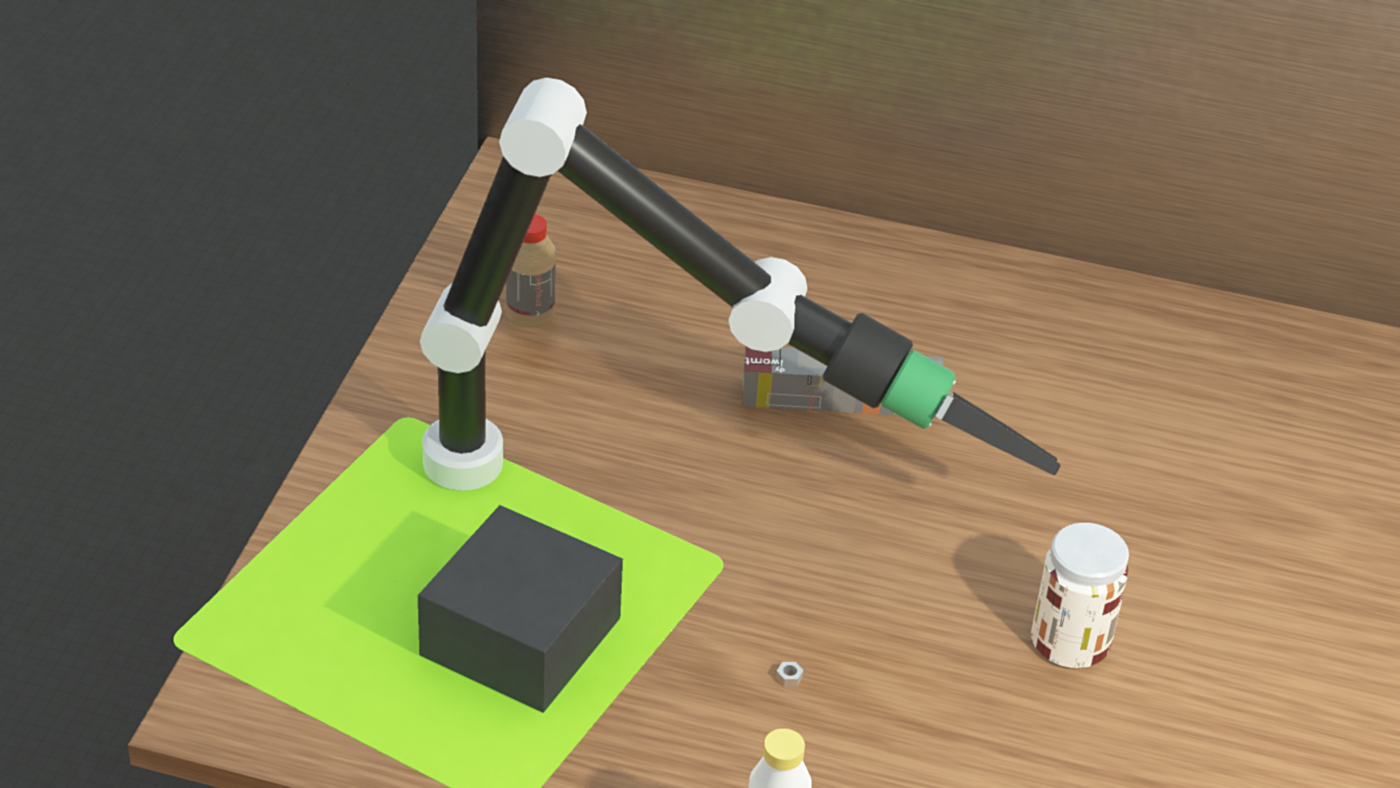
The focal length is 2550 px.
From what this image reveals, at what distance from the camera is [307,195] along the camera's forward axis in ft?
12.566

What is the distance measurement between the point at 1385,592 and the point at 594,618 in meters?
0.712

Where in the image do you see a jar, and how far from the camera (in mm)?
(1080, 595), 2119 mm

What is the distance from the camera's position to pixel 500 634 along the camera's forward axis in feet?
6.823

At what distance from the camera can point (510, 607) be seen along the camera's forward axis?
2099 mm

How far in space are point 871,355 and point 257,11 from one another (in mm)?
2310

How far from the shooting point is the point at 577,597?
211.2 cm

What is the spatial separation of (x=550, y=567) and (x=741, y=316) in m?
0.265

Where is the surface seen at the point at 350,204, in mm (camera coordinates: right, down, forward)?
(-524, -284, 3819)

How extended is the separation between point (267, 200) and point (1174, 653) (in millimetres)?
1996

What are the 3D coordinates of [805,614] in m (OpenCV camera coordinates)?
(0.092, 0.192, 2.216)

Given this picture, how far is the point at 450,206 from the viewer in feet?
8.596

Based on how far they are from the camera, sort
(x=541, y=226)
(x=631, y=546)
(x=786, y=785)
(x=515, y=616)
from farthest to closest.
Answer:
1. (x=541, y=226)
2. (x=631, y=546)
3. (x=515, y=616)
4. (x=786, y=785)

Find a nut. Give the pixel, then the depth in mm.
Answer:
(789, 669), 2161 mm

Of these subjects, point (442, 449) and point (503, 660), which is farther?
point (442, 449)

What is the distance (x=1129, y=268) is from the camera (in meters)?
2.596

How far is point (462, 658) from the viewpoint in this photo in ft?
6.974

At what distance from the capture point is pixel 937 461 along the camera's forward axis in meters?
2.370

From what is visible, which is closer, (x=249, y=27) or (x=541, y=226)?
(x=541, y=226)
